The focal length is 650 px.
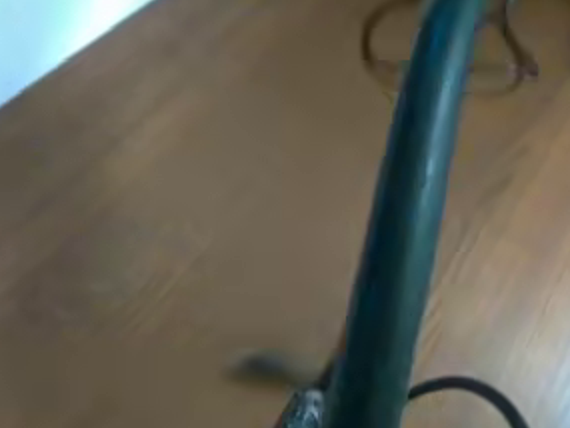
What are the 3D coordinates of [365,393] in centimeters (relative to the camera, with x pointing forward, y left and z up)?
(6.4, -0.8, -1.8)

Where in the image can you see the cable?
(521,39)

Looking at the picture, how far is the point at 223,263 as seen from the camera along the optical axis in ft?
1.688

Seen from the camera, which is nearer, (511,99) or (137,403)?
(137,403)

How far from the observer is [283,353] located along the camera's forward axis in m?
0.471

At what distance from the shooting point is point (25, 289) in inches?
19.57

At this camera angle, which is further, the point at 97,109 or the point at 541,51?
the point at 541,51

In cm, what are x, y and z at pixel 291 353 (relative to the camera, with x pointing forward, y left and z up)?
(47.1, -0.5, -10.0)

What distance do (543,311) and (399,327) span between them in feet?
1.566

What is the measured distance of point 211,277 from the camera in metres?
0.507

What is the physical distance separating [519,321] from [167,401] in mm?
267

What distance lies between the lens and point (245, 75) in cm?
64.3

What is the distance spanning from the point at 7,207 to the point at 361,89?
334 millimetres

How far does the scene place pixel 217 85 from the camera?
63.4 cm

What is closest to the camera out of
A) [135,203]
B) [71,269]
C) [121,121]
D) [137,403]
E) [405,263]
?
[405,263]

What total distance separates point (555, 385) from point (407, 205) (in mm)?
454

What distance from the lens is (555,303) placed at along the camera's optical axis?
1.645 ft

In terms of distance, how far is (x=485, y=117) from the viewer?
62.3cm
